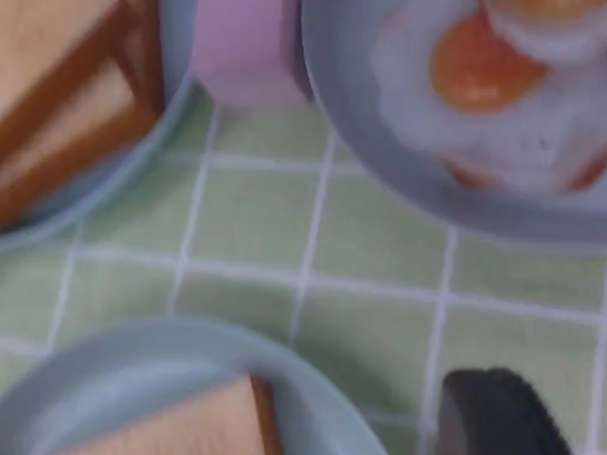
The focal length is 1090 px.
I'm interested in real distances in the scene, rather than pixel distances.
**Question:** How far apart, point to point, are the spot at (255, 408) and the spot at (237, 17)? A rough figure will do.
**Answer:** about 13 cm

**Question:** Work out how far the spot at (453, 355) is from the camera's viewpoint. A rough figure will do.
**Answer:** about 35 cm

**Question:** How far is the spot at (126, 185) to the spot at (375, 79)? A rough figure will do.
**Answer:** about 10 cm

